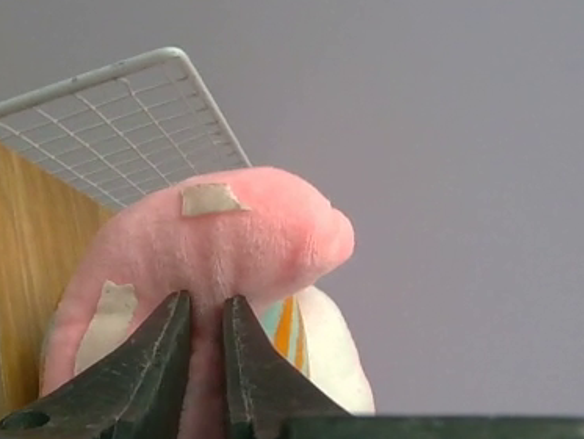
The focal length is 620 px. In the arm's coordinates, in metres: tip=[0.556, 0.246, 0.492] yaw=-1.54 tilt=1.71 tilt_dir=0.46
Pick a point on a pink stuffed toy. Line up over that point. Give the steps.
Pink stuffed toy: at (251, 232)
Where the gripper would land: (204, 306)
Error right in the image ≈ -0.013 m (as if seen from straight overhead; perspective puts the point's pixel right of the landing spot)
Error up in the image ≈ 0.004 m
Image right, in the arm's axes = (cos(yaw), sin(yaw)) = (cos(-1.54), sin(-1.54)) = (0.031, -1.000)
Image up, in the arm's axes = (-sin(yaw), cos(yaw)) = (1.000, 0.031)
Move = error right * image right + error up * image up = -0.013 * (0.031, -1.000) + 0.004 * (1.000, 0.031) = (0.004, 0.013) m
Goal = tip + move = (0.556, 0.246) + (0.004, 0.013) = (0.560, 0.259) m
Distance to move = sqrt(0.004^2 + 0.013^2) = 0.014 m
Lined up before moving (within 0.02 m)? 0.014 < 0.02, so yes
